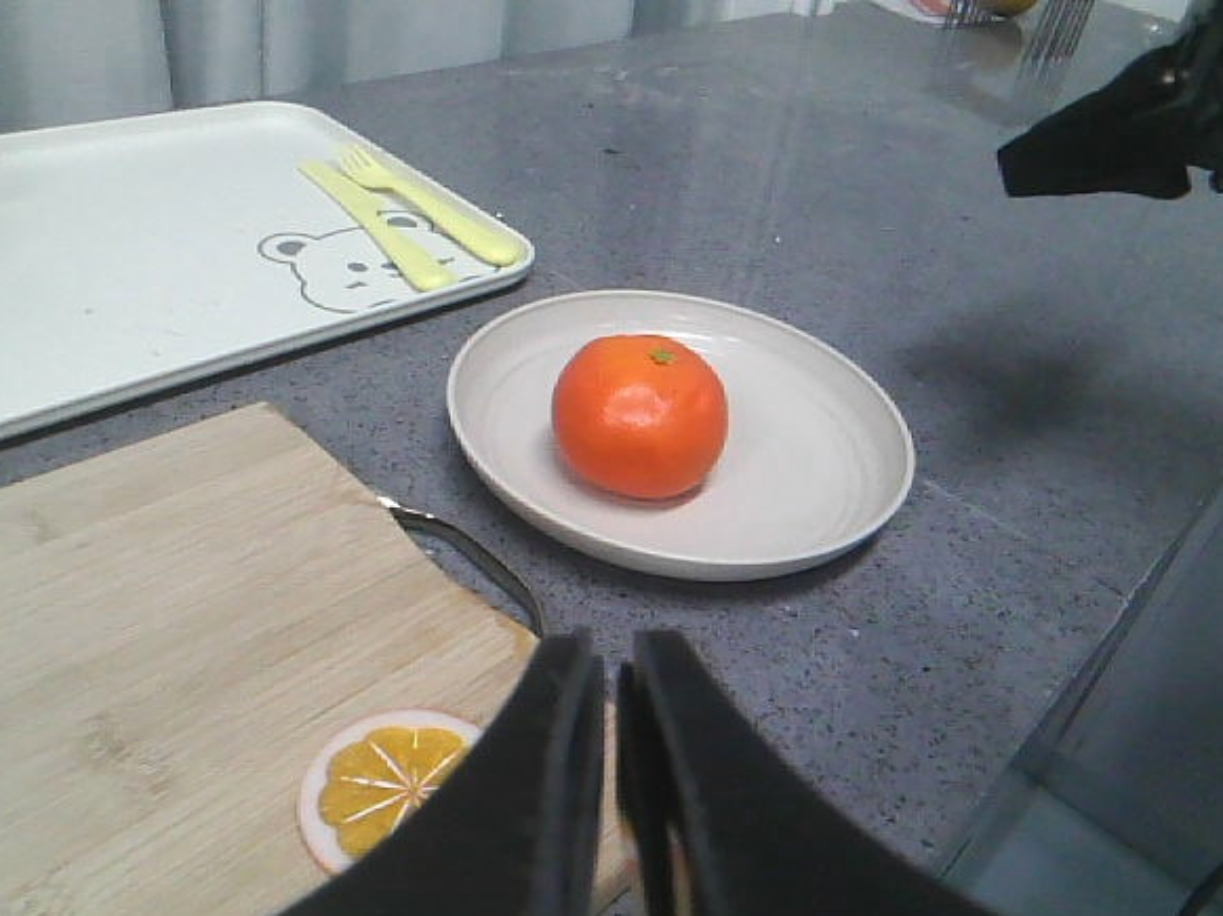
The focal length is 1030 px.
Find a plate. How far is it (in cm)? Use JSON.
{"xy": [813, 472], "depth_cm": 45.7}
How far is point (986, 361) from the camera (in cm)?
56.8
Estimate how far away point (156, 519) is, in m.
0.358
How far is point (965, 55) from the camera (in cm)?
111.8
